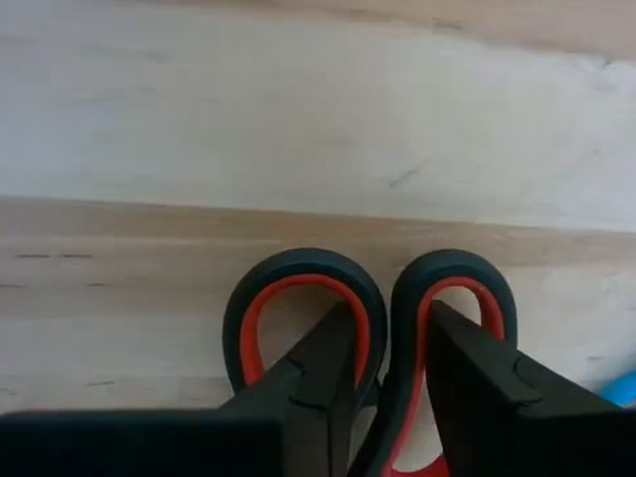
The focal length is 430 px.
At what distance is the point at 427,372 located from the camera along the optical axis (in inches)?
3.76

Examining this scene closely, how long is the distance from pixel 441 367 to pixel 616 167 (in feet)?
0.216

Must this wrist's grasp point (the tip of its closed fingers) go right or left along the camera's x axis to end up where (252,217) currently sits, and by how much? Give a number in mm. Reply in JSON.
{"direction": "left", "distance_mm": 34}

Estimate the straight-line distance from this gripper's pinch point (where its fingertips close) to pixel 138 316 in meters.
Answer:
0.063

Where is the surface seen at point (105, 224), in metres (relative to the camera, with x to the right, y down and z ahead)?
(-0.049, -0.003, 0.103)

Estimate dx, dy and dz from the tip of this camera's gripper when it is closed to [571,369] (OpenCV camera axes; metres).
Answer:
(0.051, 0.016, 0.004)

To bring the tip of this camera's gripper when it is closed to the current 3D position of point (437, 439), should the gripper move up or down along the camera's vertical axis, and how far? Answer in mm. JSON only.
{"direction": "down", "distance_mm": 35}

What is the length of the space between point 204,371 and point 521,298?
0.084 meters

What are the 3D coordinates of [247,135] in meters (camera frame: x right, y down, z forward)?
(-0.016, -0.023, 0.097)

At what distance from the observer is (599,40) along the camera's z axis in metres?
0.091

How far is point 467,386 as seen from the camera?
7.1 centimetres

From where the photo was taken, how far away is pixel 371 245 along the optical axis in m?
0.104

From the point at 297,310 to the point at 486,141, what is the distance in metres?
0.060

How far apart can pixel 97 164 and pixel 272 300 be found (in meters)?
0.050

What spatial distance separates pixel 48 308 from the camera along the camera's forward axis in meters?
0.109

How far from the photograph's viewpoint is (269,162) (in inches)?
3.89

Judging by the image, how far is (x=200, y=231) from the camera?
0.103 meters

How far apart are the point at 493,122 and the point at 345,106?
3.4 centimetres

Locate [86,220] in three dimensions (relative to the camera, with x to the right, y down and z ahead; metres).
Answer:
(-0.053, -0.004, 0.103)

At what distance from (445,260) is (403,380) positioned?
2.9 centimetres

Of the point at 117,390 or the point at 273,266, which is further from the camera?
the point at 117,390

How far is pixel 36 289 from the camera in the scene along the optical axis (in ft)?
0.352

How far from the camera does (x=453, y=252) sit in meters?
0.098
